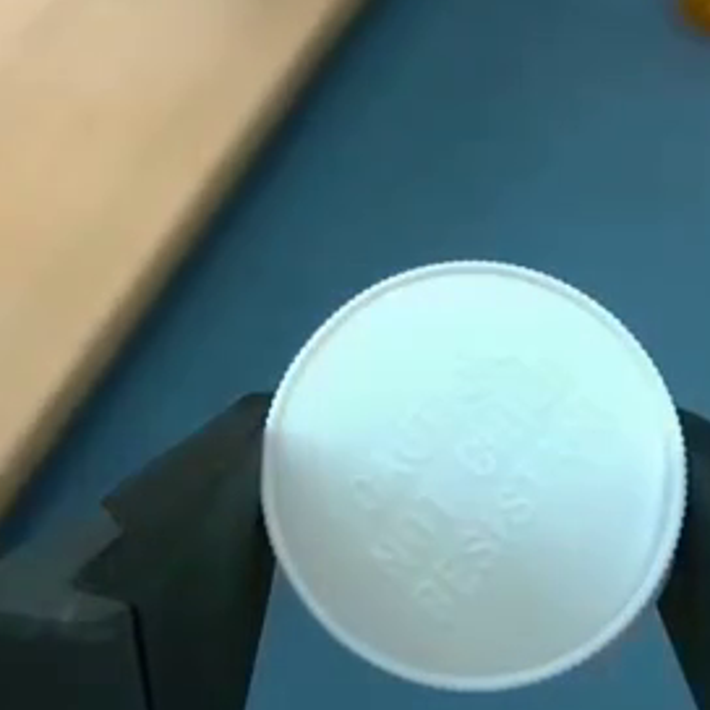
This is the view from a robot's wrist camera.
- In terms of width, is the small white cap at (471, 468) larger than 0.03 m?
- yes
- Camera stays still; the small white cap at (471, 468) moves. Right or left to be horizontally centred?
- left
